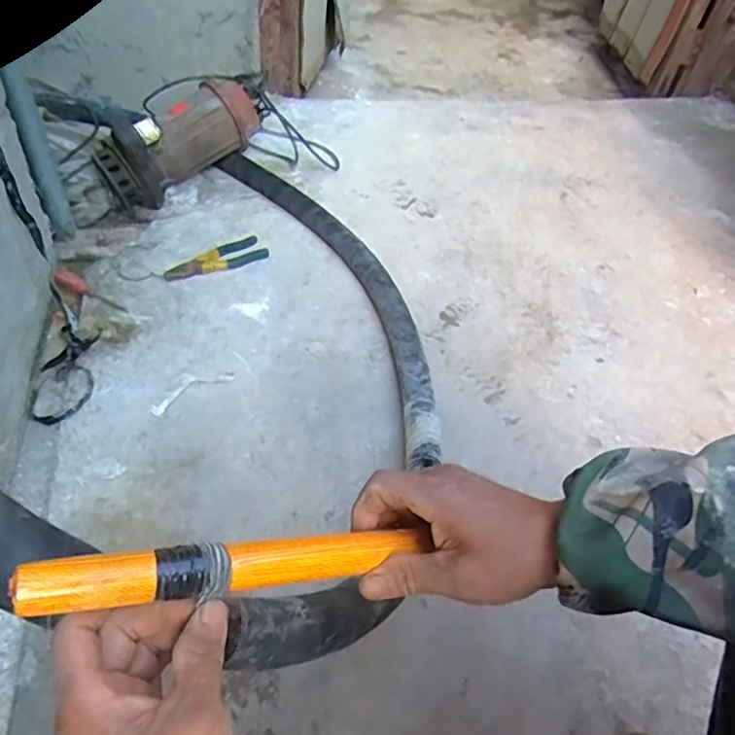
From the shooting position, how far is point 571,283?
1.179 m

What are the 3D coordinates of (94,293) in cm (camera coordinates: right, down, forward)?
(-47.1, -12.8, 102.6)

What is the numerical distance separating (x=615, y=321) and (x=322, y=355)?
56.6 cm

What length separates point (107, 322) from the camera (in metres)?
0.984

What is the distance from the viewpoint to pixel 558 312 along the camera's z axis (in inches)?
44.20

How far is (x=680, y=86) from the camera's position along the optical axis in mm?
1816

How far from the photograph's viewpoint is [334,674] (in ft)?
2.216

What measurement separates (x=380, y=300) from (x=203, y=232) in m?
0.384

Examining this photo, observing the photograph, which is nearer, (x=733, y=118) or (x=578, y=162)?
(x=578, y=162)

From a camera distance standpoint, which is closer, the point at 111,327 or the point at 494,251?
the point at 111,327

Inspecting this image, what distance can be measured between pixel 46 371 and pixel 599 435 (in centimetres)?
86.7

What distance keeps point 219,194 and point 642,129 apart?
1.127 meters

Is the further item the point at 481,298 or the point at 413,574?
the point at 481,298

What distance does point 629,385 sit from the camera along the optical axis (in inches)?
40.26

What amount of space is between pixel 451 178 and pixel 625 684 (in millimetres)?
1063

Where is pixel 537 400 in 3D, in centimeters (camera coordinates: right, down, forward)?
(28.0, 5.4, 98.1)

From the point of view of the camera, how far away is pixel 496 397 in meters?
0.972

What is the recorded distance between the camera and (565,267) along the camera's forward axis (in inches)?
48.09

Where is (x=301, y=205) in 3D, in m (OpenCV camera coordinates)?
(-0.131, -0.324, 1.191)

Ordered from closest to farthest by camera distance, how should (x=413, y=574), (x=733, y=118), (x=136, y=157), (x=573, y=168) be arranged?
(x=413, y=574)
(x=136, y=157)
(x=573, y=168)
(x=733, y=118)

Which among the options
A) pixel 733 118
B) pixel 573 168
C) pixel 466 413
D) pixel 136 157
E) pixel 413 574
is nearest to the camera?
pixel 413 574

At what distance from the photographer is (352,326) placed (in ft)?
3.380

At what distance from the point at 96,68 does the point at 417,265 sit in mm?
868
